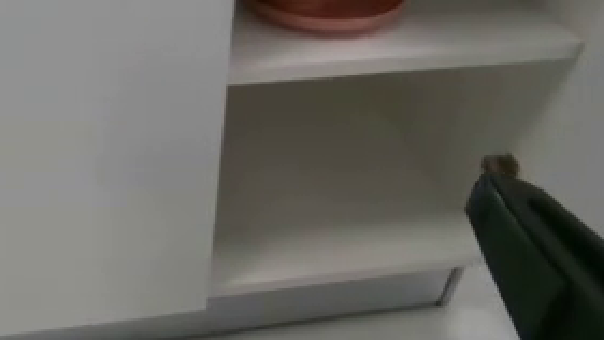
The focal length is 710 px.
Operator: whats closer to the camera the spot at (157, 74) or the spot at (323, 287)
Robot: The spot at (157, 74).
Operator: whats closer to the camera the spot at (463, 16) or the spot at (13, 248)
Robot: The spot at (13, 248).
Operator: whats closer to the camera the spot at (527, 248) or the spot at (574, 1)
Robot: The spot at (527, 248).
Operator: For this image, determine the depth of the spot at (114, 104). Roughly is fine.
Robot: Approx. 61 cm.
